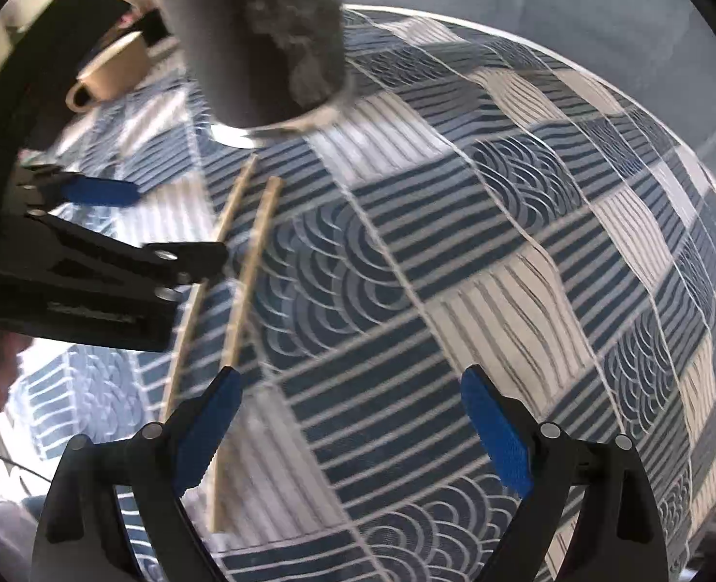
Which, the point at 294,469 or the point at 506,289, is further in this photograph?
the point at 506,289

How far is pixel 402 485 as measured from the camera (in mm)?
108

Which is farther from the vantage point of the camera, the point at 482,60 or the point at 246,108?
the point at 482,60

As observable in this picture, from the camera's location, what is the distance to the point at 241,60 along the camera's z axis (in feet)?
0.373

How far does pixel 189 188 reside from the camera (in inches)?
6.40

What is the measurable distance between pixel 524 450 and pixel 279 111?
201 mm

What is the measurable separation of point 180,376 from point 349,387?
0.277ft

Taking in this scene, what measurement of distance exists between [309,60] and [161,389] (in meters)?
0.195

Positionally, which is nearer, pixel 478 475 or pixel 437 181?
pixel 478 475

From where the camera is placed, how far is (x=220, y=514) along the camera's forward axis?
10.2 centimetres

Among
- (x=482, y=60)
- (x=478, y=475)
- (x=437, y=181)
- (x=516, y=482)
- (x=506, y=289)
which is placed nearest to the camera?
(x=516, y=482)

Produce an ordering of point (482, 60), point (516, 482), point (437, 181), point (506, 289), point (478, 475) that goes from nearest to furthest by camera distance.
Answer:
point (516, 482) → point (478, 475) → point (506, 289) → point (437, 181) → point (482, 60)

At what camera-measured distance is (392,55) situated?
0.208m

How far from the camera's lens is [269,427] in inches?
4.62

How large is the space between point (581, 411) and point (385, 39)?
0.345 metres

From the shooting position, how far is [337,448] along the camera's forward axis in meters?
0.114

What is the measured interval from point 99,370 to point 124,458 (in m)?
0.119

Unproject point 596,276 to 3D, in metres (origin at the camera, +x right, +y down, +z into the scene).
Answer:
(0.142, -0.008, 0.135)

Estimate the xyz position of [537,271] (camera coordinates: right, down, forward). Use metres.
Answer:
(0.095, -0.010, 0.137)

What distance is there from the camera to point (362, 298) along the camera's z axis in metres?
0.136

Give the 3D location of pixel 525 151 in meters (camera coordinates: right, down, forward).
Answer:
(0.117, -0.096, 0.166)

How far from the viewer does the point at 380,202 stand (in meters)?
0.152

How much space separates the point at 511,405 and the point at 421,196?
0.113 metres
